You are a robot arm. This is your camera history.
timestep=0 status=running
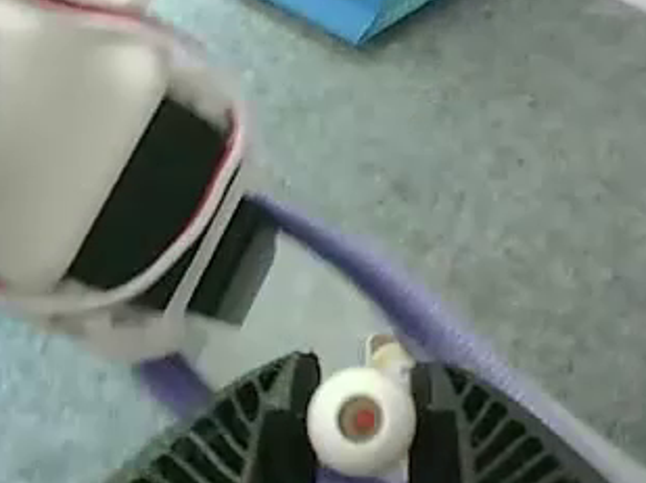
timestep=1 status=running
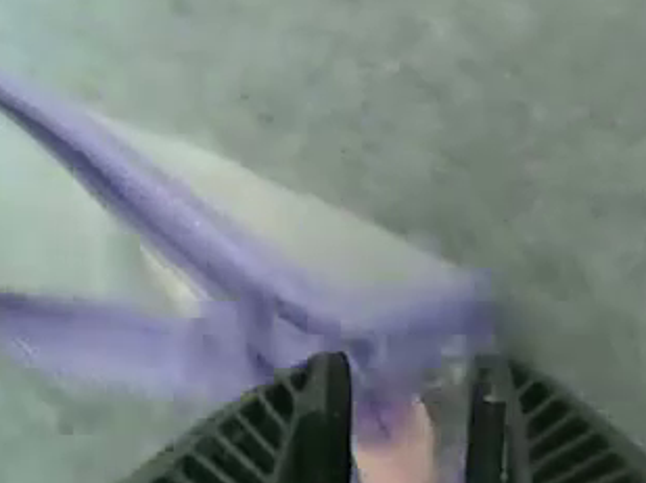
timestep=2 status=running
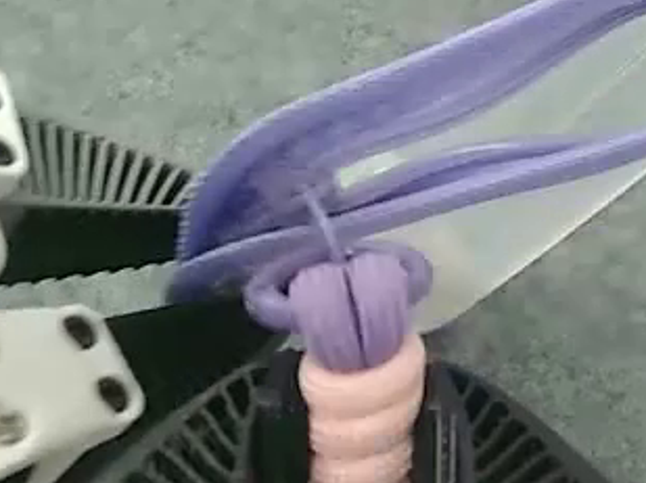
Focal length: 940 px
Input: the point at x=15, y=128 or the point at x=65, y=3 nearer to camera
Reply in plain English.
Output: Looking at the point at x=15, y=128 and the point at x=65, y=3, what sits nearer the lens is the point at x=15, y=128.
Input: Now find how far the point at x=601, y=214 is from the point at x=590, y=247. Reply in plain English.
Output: The straight-line distance between the point at x=590, y=247 and the point at x=601, y=214 is 2.0 centimeters.
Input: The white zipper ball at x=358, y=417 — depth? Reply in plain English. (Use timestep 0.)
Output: The estimated depth of the white zipper ball at x=358, y=417 from the camera is 11.8 centimeters.
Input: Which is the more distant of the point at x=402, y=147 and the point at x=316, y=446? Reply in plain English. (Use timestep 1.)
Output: Between the point at x=402, y=147 and the point at x=316, y=446, the one lying at greater depth is the point at x=402, y=147.
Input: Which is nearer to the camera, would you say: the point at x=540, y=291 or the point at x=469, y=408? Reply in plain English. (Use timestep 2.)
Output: From the camera's viewpoint, the closer of the point at x=540, y=291 and the point at x=469, y=408 is the point at x=469, y=408.
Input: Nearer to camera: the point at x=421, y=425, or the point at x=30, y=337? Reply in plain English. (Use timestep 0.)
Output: Weighing the point at x=421, y=425 against the point at x=30, y=337 for camera distance, the nearer is the point at x=421, y=425.
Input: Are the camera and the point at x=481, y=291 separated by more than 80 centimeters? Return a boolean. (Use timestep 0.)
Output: false
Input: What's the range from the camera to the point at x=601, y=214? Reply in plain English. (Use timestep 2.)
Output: The point at x=601, y=214 sits 40.4 centimeters from the camera.
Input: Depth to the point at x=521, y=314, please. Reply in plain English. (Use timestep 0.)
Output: From the lens, the point at x=521, y=314 is about 39.1 centimeters away.
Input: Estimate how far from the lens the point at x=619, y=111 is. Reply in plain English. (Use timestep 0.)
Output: In camera coordinates, the point at x=619, y=111 has a depth of 45.7 centimeters.
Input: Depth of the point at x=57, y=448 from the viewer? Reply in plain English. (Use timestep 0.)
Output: The point at x=57, y=448 appears at a camera distance of 38.9 centimeters.
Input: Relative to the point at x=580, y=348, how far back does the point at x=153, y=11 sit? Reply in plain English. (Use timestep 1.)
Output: The difference in camera distance, the point at x=153, y=11 minus the point at x=580, y=348, is 10.4 centimeters.
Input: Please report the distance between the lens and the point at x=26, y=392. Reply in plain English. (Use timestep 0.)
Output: The camera is separated from the point at x=26, y=392 by 40.9 centimeters.
